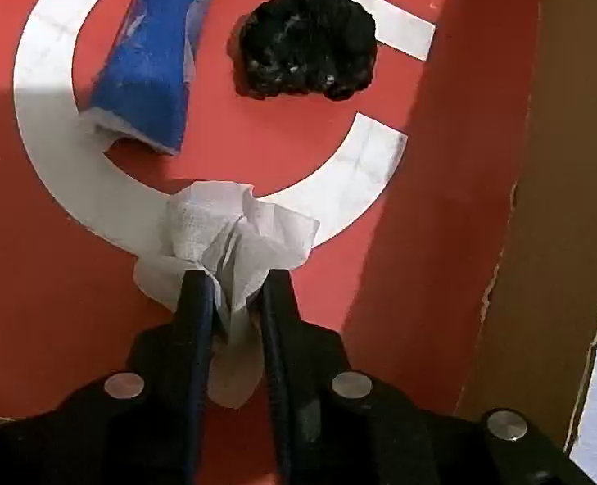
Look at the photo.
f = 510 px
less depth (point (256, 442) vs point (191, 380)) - point (191, 380)
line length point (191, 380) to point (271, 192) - 81mm
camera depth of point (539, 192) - 124mm
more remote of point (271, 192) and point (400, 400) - point (271, 192)
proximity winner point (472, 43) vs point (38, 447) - point (38, 447)
